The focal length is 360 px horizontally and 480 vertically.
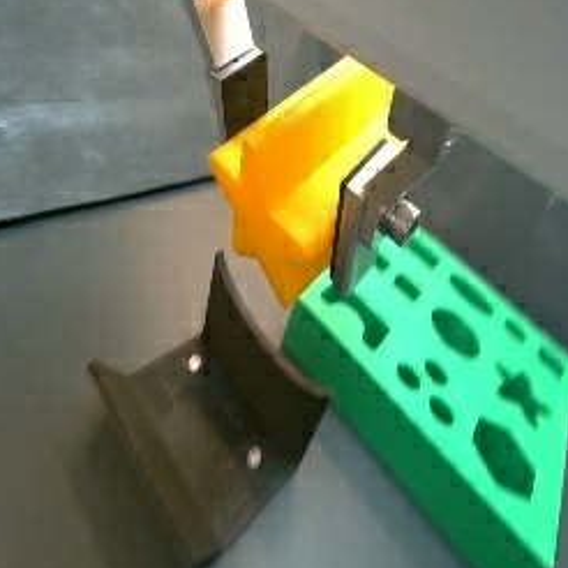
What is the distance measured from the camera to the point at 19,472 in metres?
0.219

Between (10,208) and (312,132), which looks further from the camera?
(10,208)

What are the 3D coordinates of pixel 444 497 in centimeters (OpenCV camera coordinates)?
(12.2, 12.2, 27.4)

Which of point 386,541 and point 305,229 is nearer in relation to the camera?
point 305,229

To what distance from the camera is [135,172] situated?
405mm

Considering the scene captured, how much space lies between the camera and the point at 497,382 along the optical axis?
1.100 feet

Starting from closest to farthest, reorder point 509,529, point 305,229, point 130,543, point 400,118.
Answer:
point 400,118, point 305,229, point 130,543, point 509,529

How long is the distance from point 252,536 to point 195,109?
385 millimetres

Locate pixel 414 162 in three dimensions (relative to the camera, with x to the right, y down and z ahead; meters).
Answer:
(0.037, -0.026, 0.102)

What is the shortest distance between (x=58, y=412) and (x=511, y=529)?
1.044 feet

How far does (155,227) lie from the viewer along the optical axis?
0.391 meters

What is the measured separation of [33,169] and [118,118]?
9.9cm

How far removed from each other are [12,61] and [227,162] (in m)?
0.335

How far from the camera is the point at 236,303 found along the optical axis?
0.904 feet

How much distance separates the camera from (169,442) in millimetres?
252

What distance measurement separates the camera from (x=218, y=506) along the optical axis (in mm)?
238

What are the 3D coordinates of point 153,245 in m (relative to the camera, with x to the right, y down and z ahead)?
(-0.136, -0.030, 0.373)

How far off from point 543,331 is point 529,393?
210 mm

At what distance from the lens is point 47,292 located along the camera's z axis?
300mm

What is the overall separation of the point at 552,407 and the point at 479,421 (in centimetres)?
9.4

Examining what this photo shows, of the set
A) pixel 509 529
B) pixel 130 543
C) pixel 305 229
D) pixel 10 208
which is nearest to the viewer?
pixel 305 229

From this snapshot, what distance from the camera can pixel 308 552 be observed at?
24.5 centimetres

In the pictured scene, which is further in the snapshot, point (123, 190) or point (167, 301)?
point (123, 190)
